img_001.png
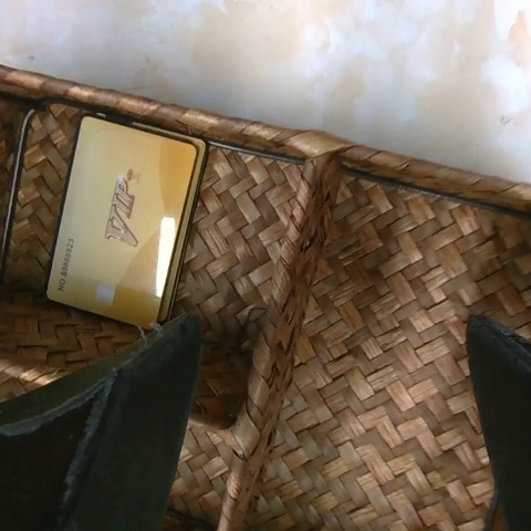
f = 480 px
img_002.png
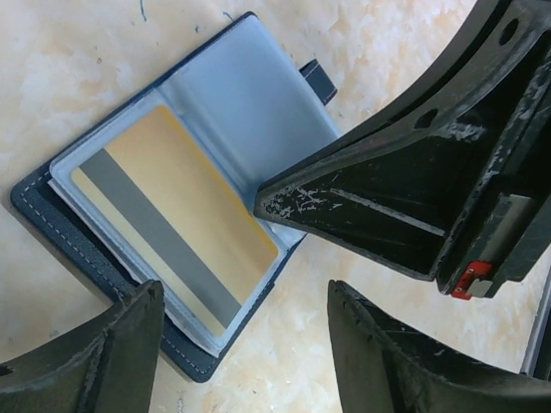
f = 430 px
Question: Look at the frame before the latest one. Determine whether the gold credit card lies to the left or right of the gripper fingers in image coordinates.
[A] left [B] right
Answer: [A]

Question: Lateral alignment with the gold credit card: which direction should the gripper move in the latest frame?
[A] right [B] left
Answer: [B]

